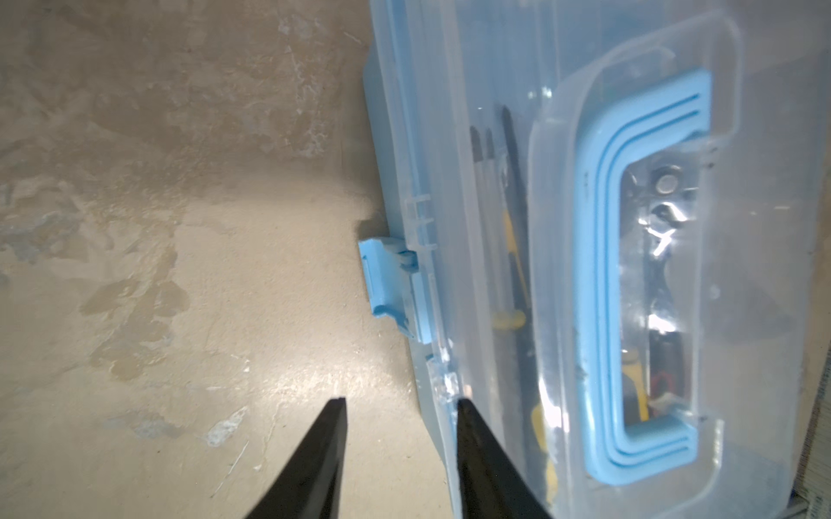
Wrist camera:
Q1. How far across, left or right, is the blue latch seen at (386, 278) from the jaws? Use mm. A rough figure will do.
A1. left: 6

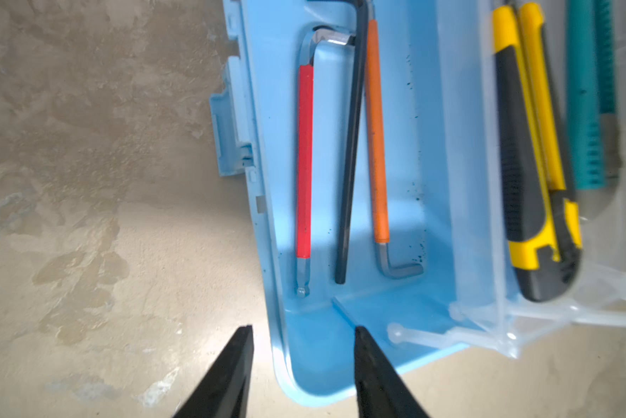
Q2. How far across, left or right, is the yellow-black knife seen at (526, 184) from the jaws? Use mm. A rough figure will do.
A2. right: 116

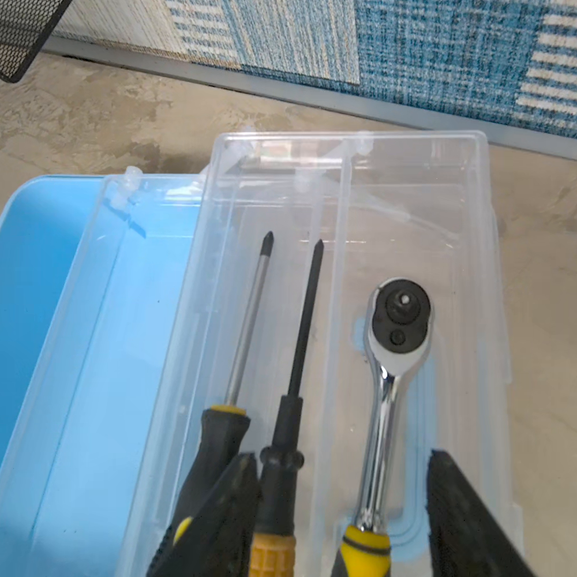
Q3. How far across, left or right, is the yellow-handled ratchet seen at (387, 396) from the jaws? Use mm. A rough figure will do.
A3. right: 18

